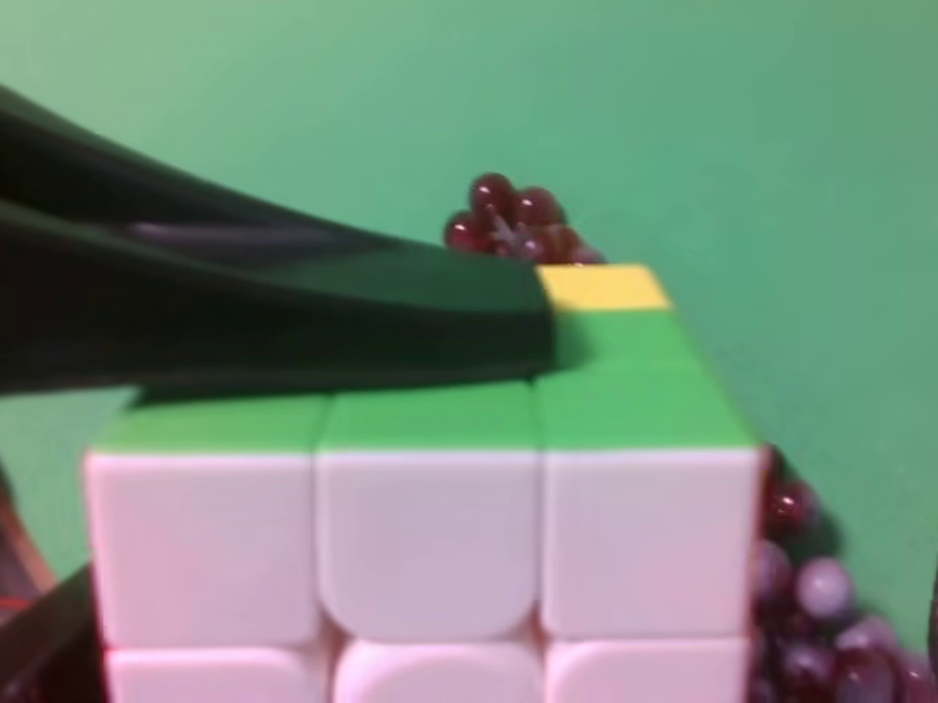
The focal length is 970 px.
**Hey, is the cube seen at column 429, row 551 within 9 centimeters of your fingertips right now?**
Yep.

